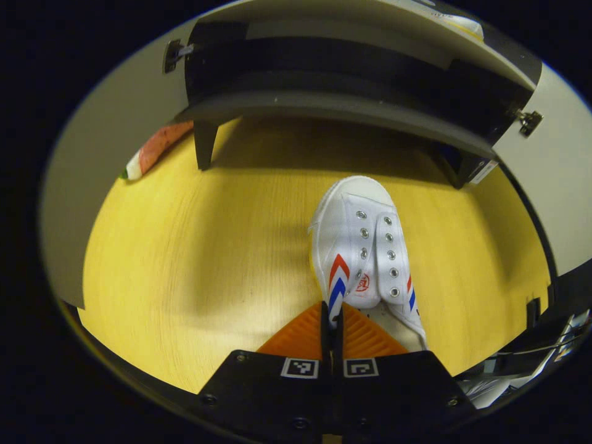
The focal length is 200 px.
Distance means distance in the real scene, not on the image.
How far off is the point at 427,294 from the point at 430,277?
0.025m

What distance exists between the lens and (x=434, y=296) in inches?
6.62

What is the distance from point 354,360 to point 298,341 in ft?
0.115

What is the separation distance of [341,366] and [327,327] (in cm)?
4.3

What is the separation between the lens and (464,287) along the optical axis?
17.4cm

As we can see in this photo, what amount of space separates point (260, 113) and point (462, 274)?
1.096 ft

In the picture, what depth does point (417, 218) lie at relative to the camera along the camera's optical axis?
0.763ft

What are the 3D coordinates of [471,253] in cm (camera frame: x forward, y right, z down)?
(20.4, 25.8, 5.3)

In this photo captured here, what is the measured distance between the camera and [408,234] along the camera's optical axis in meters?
0.218

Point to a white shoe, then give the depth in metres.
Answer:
(365, 259), 0.142 metres

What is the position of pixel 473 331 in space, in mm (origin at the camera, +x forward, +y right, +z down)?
(136, 221, 166)

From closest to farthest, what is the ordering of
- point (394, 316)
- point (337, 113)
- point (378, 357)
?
point (378, 357) < point (394, 316) < point (337, 113)

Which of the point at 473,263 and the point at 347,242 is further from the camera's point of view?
the point at 473,263

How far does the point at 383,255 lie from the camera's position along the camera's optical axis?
14.4 centimetres

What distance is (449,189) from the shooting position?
0.274 m

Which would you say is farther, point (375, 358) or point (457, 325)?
point (457, 325)

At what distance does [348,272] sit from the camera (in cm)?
13.1

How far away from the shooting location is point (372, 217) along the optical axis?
156 millimetres

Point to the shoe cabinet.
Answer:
(338, 108)
